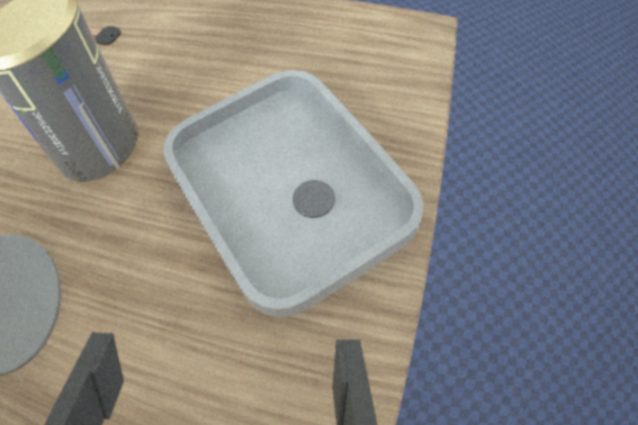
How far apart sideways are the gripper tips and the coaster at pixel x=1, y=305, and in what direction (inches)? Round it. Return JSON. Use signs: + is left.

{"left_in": 6}

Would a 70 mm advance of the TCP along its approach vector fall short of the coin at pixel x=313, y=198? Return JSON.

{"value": true}

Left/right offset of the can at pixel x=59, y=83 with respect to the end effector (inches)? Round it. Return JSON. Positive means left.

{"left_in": 4}

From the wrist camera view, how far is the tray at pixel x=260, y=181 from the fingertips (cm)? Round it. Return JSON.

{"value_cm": 18}

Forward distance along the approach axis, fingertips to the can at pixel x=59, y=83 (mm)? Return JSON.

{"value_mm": 134}

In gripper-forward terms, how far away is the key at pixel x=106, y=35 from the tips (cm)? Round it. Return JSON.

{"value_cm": 31}

